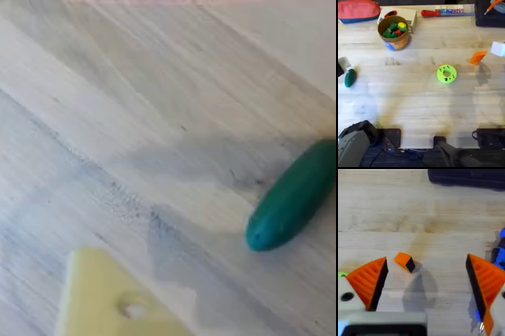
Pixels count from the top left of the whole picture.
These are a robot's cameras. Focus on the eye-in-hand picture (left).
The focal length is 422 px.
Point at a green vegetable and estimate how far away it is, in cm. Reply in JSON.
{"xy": [297, 192], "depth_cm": 27.3}
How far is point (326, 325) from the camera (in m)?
0.299
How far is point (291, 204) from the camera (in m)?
0.274
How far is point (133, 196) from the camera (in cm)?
32.9
